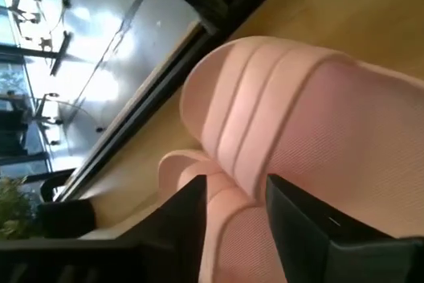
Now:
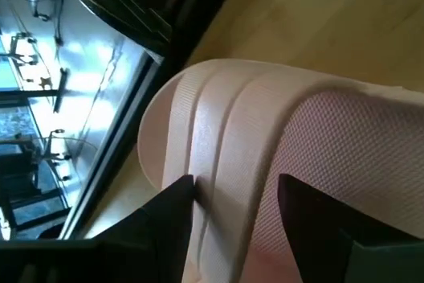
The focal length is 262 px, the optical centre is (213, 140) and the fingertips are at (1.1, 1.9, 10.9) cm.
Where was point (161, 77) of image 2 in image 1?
[206, 47]
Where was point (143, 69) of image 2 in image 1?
[193, 38]
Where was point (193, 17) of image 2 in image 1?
[245, 1]
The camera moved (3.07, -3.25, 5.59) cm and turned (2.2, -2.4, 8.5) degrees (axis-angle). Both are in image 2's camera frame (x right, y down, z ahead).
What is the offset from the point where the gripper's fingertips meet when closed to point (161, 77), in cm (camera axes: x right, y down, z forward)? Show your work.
In image 1: (206, 47)
Lens distortion: small
Corrected for the turn = (206, 47) rotated by (-2.2, 2.4, -8.5) degrees = (204, 59)
Shift in x = 204 - 161 = 43 px
Pixels from centre = 204 - 213 = -9 px
Depth = (focal length · move right - pixels from centre · move ahead) / shift = (262 · 3.07 - (-9) · 5.59) / 43 = (804.34 - (-50.31)) / 43 = 854.65 / 43 = 19.9 cm
Right of the camera = (x - centre x) · depth / focal length = (161 - 213) · 19.9 / 262 = -3.9 cm
Down from the camera = (y - centre y) · depth / focal length = (77 - 140) · 19.9 / 262 = -4.8 cm
From the fingertips = (right, down, depth) - fingertips = (-3.9, -4.8, 19.9) - (1.1, 1.9, 10.9) = (-5.0, -6.7, 9.0) cm
Between the fingers? no
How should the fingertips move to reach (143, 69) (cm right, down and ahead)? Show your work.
In image 1: (193, 38)
Lens distortion: small
Corrected for the turn = (193, 38) rotated by (-2.2, 2.4, -8.5) degrees = (190, 53)
Shift in x = 190 - 143 = 47 px
Pixels from centre = 190 - 213 = -23 px
Depth = (focal length · move right - pixels from centre · move ahead) / shift = (262 · 3.07 - (-23) · 5.59) / 47 = (804.34 - (-128.57)) / 47 = 932.91 / 47 = 19.8 cm
Right of the camera = (x - centre x) · depth / focal length = (143 - 213) · 19.8 / 262 = -5.3 cm
Down from the camera = (y - centre y) · depth / focal length = (69 - 140) · 19.8 / 262 = -5.4 cm
From the fingertips = (right, down, depth) - fingertips = (-5.3, -5.4, 19.8) - (1.1, 1.9, 10.9) = (-6.4, -7.3, 8.9) cm
Between the fingers? no
